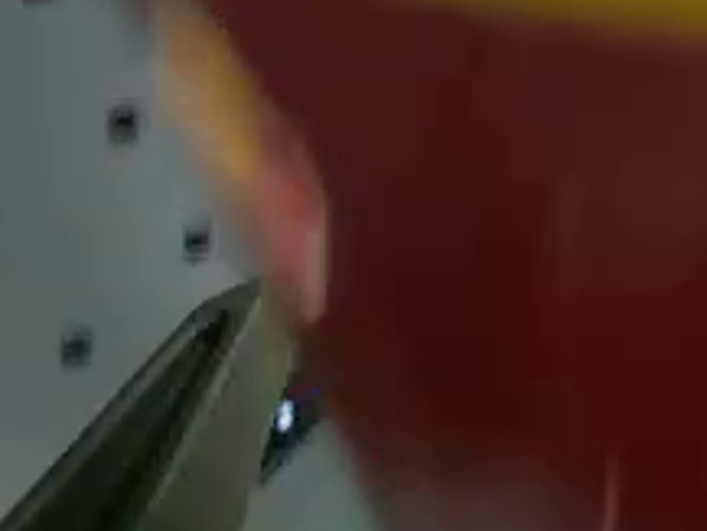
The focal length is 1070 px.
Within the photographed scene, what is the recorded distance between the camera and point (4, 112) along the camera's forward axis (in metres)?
0.17

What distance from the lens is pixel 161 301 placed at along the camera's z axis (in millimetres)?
199

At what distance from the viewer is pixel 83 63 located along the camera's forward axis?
174mm

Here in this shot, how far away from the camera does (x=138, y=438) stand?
0.332 ft

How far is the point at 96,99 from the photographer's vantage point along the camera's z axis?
0.580ft

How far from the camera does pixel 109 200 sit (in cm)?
18.5

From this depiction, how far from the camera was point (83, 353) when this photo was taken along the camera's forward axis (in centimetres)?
19.5
